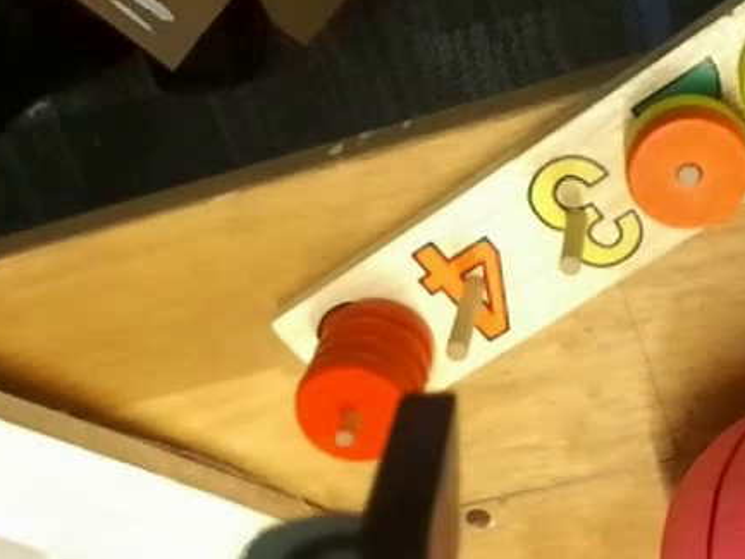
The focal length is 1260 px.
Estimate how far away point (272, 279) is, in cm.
42.3
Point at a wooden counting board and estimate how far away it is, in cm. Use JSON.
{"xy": [697, 133], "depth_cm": 35.4}
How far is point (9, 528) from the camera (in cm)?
44.8
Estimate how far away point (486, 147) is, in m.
0.395
